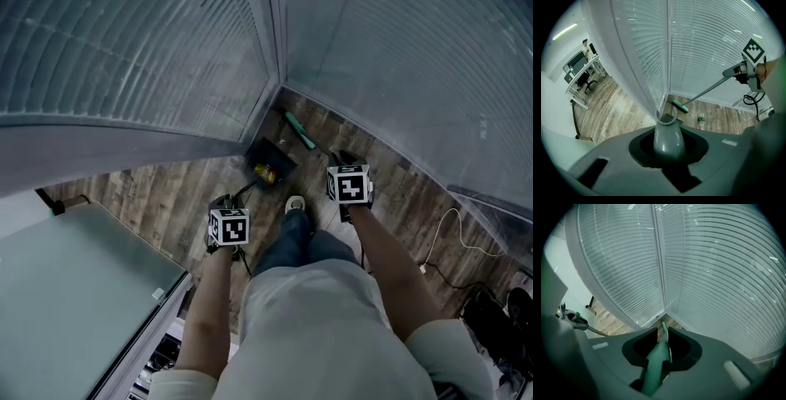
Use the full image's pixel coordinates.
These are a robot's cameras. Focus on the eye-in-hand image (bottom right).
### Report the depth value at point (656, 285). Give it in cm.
Looks like 50.5 cm.

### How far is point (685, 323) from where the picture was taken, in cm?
It's 65.5 cm away.

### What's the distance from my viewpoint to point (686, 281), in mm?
347 mm, roughly.

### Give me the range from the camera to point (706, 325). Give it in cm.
The camera is 40.2 cm from point (706, 325).

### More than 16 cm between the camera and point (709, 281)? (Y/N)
Y

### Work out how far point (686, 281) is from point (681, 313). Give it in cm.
36.9 cm

